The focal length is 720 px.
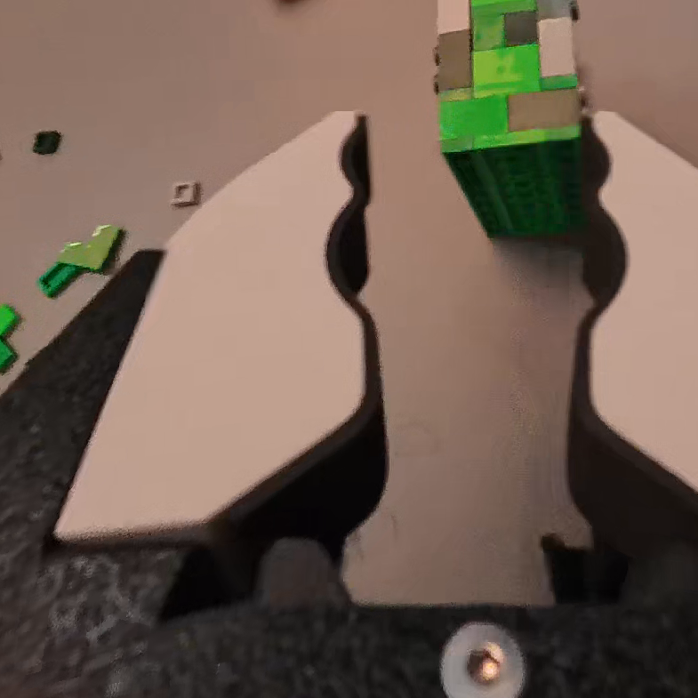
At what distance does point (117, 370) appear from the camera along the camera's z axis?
8.4 centimetres

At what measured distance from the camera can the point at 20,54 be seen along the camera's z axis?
29.5 cm

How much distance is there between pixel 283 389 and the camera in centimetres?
8.0

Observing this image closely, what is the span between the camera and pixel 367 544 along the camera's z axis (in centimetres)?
21.4

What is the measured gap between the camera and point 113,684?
0.059 meters

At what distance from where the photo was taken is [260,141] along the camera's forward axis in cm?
24.9

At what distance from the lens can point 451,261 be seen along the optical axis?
21.8cm

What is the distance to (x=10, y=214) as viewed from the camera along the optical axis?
27.9 cm
